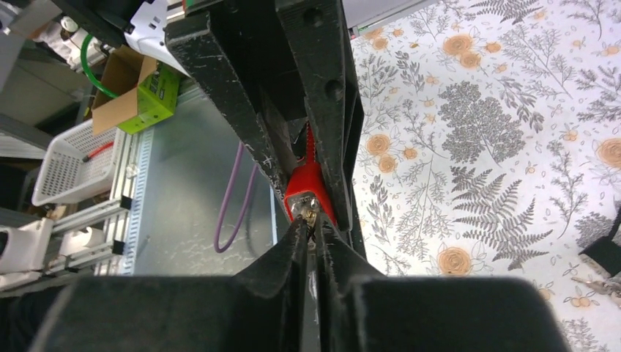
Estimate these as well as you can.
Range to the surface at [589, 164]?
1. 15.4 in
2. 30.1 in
1
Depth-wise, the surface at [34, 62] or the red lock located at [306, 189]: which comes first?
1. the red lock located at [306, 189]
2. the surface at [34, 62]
1
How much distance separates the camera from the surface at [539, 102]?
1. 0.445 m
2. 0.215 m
1
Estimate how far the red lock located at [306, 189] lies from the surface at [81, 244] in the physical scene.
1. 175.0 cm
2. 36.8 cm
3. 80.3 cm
3
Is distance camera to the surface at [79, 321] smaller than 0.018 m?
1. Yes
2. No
2
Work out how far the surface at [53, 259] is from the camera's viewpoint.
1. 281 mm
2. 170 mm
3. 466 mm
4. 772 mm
4
